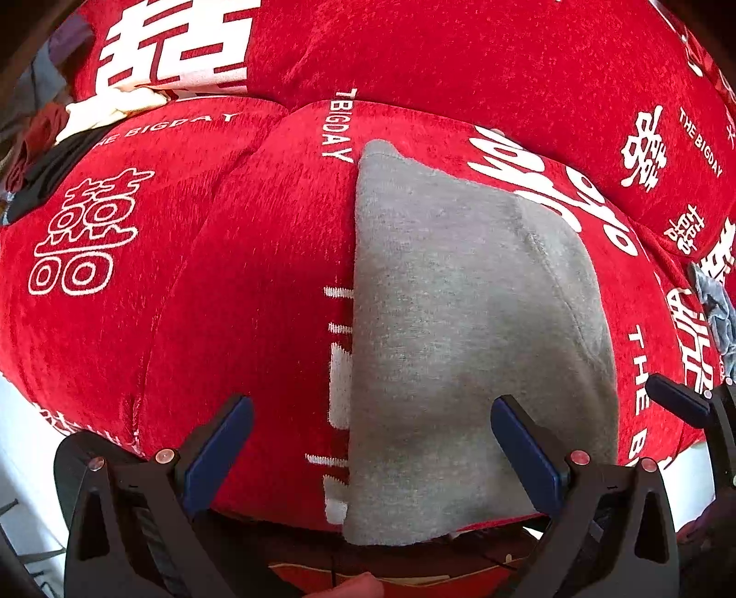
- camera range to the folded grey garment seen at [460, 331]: 149mm.
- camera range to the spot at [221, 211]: 230mm.
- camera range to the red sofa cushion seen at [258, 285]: 191mm.
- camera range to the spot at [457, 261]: 169mm.
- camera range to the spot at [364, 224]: 173mm.
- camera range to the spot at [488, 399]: 138mm.
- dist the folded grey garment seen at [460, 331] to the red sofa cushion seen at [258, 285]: 138mm.
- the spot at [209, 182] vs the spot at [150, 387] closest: The spot at [150, 387].
